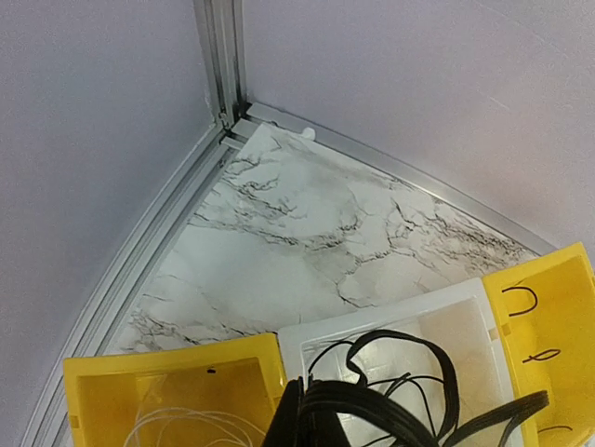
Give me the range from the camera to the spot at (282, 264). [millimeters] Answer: 241
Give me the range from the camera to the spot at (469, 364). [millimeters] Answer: 161
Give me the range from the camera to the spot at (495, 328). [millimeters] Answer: 151
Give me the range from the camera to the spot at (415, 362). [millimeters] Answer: 206
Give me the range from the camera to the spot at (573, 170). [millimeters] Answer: 201
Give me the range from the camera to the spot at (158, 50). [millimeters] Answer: 215
